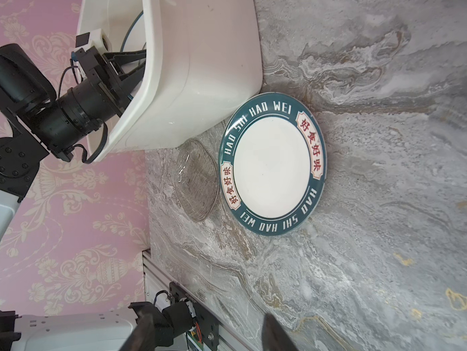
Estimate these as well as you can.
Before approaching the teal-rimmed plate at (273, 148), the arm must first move 97 millimetres to the right and 0 millimetres up.
